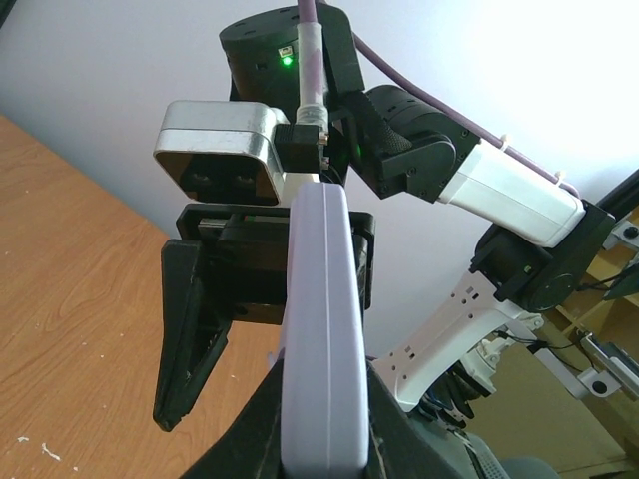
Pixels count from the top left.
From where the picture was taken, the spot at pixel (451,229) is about 0.760 m away.
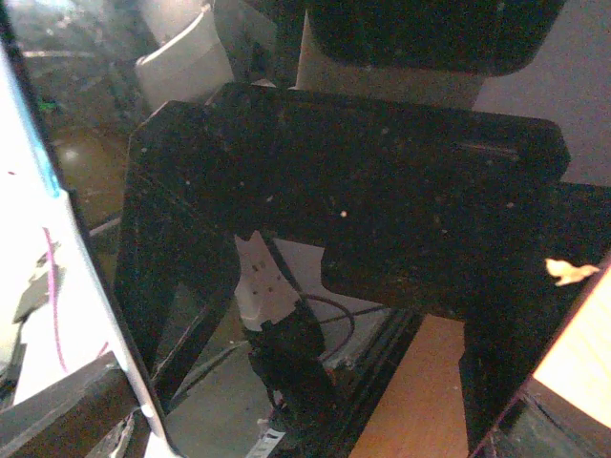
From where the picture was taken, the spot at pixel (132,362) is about 0.072 m away.
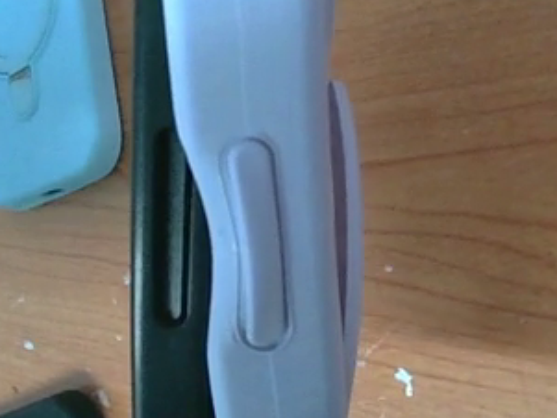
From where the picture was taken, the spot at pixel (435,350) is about 0.182 m away.
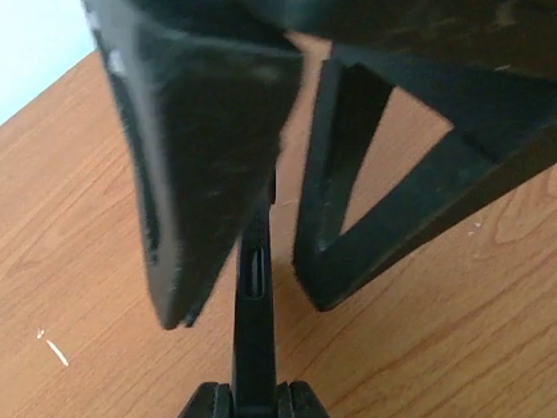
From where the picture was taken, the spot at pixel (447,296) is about 0.182 m away.
